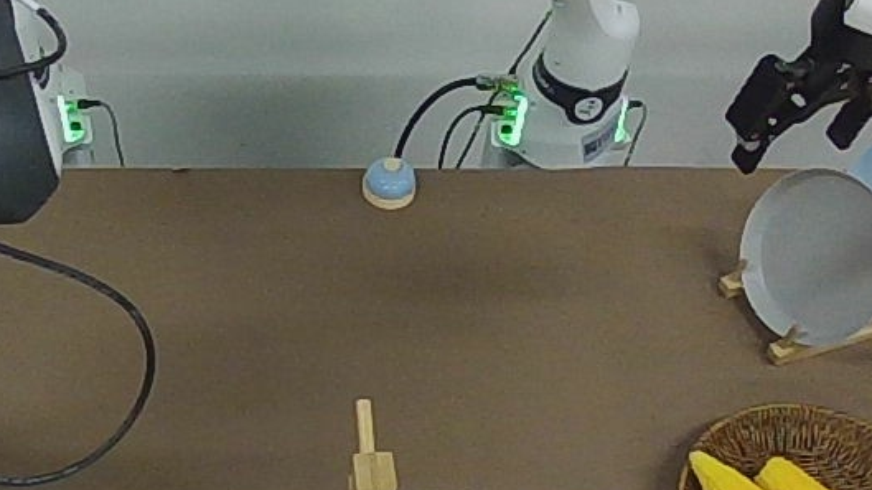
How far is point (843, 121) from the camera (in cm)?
79.7
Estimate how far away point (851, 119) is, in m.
0.79
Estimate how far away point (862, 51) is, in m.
0.68
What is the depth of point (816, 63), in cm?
70.3
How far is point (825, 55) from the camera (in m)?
0.69
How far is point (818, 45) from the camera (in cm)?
69.8
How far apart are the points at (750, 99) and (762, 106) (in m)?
0.01
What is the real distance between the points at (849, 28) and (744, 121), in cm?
9.2
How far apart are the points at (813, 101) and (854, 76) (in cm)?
3.4
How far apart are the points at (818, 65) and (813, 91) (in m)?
0.02
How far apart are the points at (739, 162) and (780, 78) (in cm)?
8.9
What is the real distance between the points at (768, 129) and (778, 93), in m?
0.04
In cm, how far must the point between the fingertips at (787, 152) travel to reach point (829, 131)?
4.5
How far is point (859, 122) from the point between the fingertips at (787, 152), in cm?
5.4
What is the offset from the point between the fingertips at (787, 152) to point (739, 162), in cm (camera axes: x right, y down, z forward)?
-4.9, 1.3, -2.5
